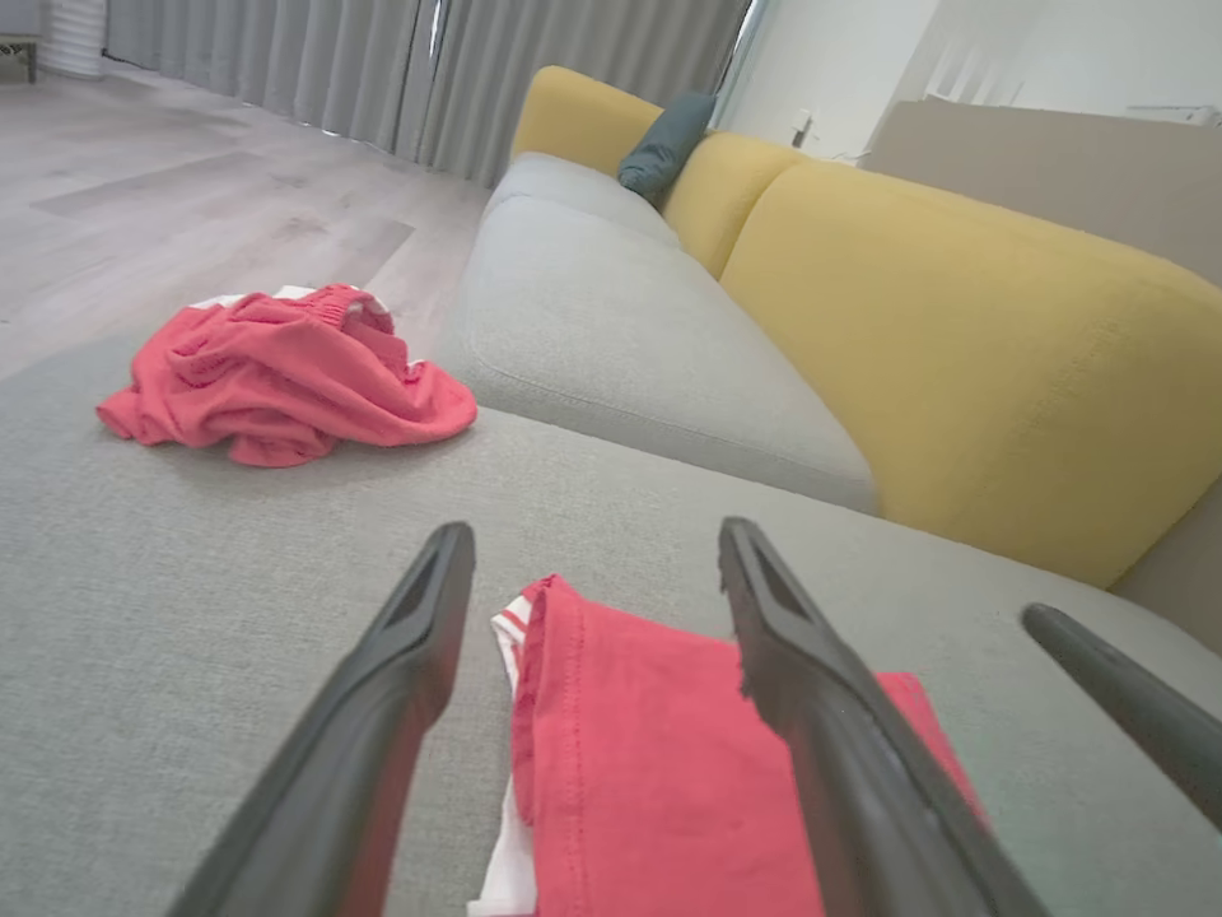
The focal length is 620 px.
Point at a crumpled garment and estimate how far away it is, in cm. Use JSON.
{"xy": [288, 376], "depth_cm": 31.1}
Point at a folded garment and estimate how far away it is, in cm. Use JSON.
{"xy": [656, 763], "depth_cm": 21.8}
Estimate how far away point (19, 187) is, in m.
1.395
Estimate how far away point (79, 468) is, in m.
0.289
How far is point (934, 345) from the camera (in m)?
0.807
